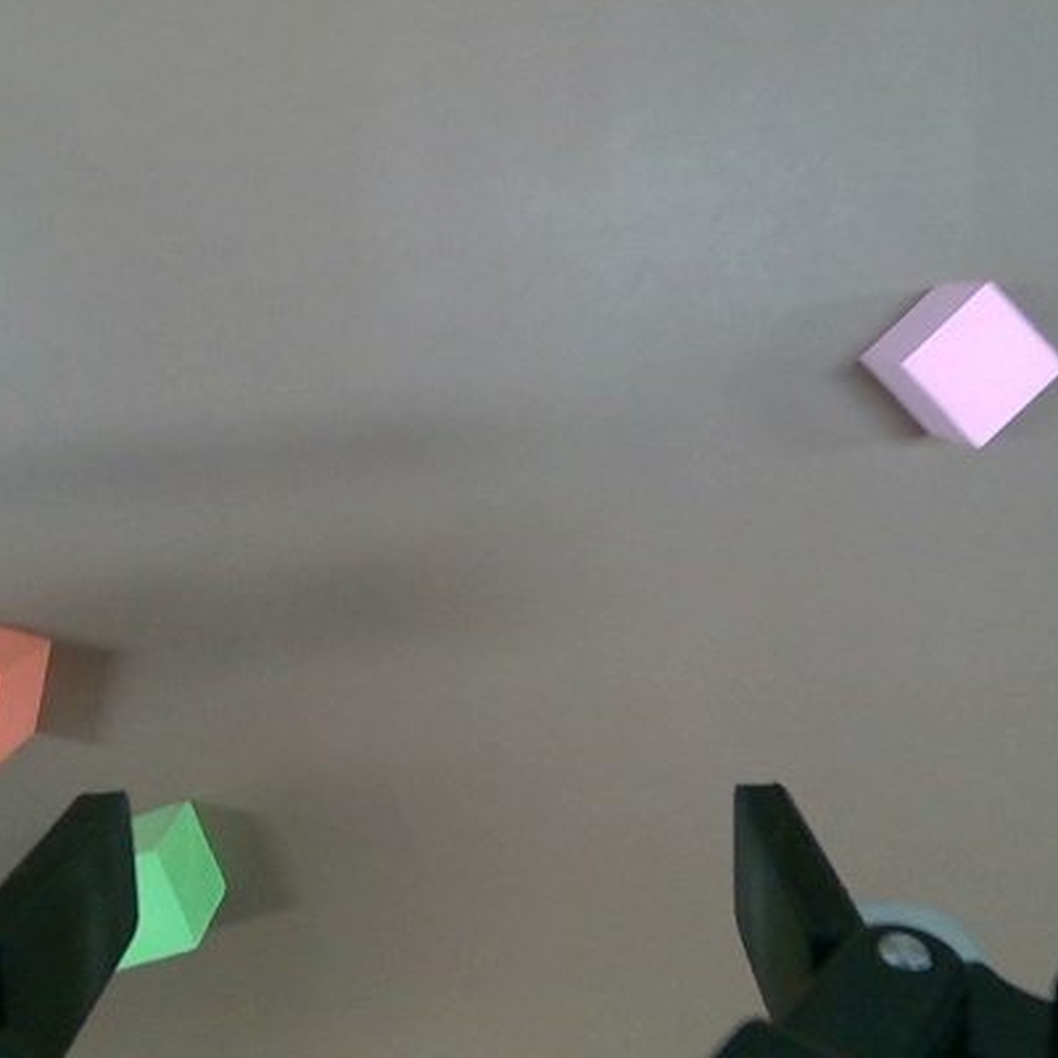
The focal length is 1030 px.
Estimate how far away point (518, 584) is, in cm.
59.2
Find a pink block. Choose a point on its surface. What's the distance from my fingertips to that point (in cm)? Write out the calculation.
Where the fingertips would meet: pixel (438, 800), depth ≈ 16.4 cm
Pink block: pixel (964, 360), depth ≈ 50.6 cm
Forward = object depth - fingertip depth = 50.6 - 16.4 = 34.2 cm
Right of the fingertips ≈ 23.9 cm
Down from the fingertips ≈ -9.4 cm
Distance = sqrt(forward^2 + right^2 + down^2) = sqrt(34.2^2 + 23.9^2 + (-9.4)^2) = 42.8 cm
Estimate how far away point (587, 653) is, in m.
0.596
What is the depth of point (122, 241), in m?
0.574
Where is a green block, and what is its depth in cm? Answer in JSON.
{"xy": [178, 885], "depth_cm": 55.4}
